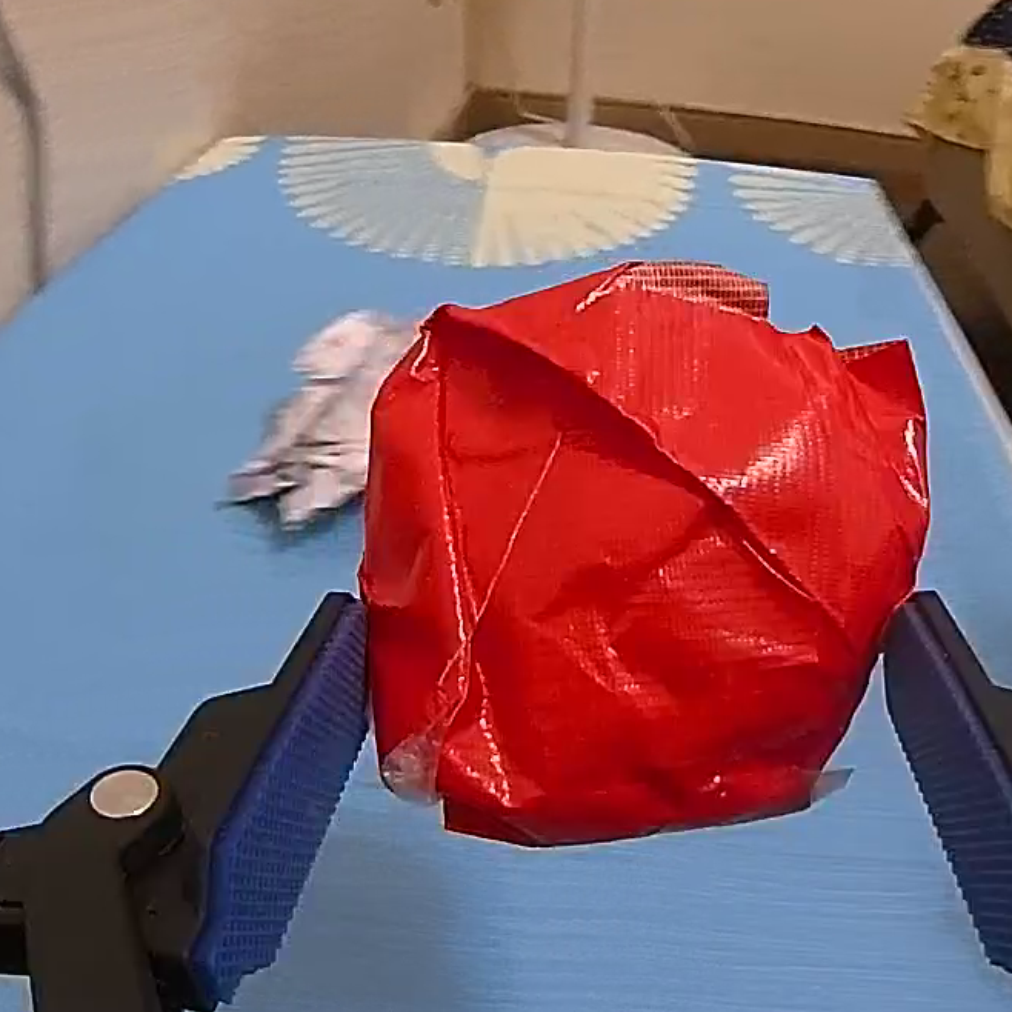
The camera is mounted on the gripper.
**Question:** Quick one: is the red plastic wad at pixel (645, 548) under 6 inches wide?
**Answer:** yes

**Question:** Say which is nearer to the lens: the blue table at pixel (22, 594) or the red plastic wad at pixel (645, 548).
**Answer:** the red plastic wad

